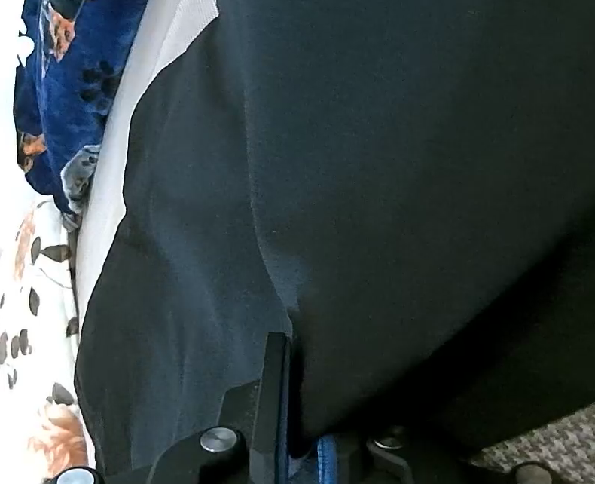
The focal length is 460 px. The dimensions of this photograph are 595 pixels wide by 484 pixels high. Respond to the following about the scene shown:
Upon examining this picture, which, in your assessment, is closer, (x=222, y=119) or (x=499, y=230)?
(x=499, y=230)

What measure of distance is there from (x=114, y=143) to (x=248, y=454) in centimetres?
48.8

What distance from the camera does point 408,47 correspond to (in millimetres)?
97

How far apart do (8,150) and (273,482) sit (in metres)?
0.929

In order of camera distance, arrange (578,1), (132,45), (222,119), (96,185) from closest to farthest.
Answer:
1. (578,1)
2. (222,119)
3. (132,45)
4. (96,185)

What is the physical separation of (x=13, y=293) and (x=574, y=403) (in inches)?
37.06

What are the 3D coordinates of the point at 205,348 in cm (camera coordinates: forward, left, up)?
(18.0, 3.7, -4.3)

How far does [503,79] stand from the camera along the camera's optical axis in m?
0.080

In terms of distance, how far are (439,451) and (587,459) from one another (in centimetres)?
3.2

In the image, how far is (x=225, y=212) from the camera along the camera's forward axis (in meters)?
0.178

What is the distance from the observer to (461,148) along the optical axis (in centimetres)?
8.7

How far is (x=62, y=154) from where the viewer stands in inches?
23.71

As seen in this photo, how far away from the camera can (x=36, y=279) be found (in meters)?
0.711

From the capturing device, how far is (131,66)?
0.473m

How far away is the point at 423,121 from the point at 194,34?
219mm

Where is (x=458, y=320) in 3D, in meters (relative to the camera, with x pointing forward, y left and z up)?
(0.089, -0.032, -0.016)

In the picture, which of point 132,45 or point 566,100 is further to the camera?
point 132,45

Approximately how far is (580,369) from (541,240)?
27 millimetres

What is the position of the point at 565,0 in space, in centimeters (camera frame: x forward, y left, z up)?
(6.9, -5.1, 4.6)

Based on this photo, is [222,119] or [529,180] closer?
[529,180]

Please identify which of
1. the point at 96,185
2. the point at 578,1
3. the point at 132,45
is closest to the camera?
the point at 578,1

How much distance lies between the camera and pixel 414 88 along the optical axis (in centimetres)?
9.5

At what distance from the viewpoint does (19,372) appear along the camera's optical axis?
694 millimetres
